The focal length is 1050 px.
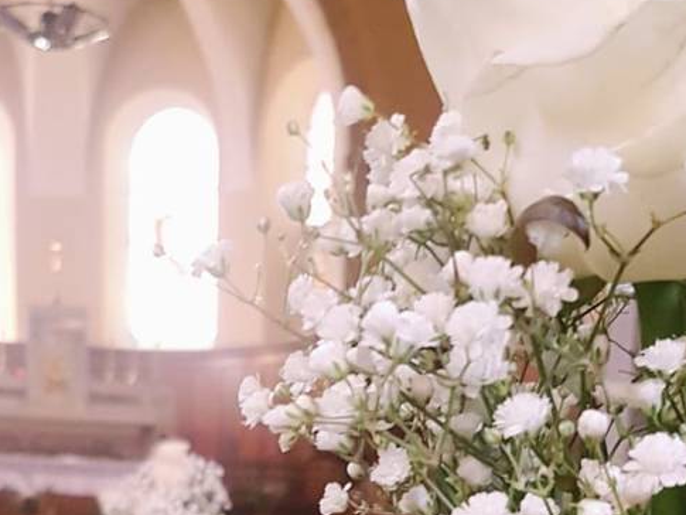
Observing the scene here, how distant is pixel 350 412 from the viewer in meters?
0.62

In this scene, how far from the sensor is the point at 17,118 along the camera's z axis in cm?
1196

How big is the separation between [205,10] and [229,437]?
4.46 m

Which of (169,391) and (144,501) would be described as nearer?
(144,501)

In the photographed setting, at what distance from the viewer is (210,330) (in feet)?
40.0

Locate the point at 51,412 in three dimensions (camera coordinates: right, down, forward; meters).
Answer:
(-2.79, 1.48, 9.91)

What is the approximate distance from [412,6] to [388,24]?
6.96 meters

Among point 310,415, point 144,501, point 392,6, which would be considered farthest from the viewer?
point 392,6

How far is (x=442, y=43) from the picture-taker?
2.06ft

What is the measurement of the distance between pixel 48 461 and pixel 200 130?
5039mm

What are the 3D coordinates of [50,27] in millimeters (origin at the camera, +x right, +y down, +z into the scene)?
(-2101, -1650, 7415)

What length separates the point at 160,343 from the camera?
11730mm

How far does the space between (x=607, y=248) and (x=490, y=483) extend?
0.15 metres

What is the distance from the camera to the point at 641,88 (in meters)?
0.58

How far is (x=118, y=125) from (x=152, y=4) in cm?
145

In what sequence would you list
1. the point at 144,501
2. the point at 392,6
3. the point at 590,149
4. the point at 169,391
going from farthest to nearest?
the point at 169,391 > the point at 392,6 > the point at 144,501 > the point at 590,149

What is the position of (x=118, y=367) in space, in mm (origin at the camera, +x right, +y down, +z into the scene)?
(-2392, 1165, 11041)

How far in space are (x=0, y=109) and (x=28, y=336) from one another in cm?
314

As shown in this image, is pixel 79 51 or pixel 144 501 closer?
pixel 144 501

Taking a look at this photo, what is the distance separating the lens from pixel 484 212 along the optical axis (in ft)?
1.89

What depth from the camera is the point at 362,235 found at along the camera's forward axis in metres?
0.64

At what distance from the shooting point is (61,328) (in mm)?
10159
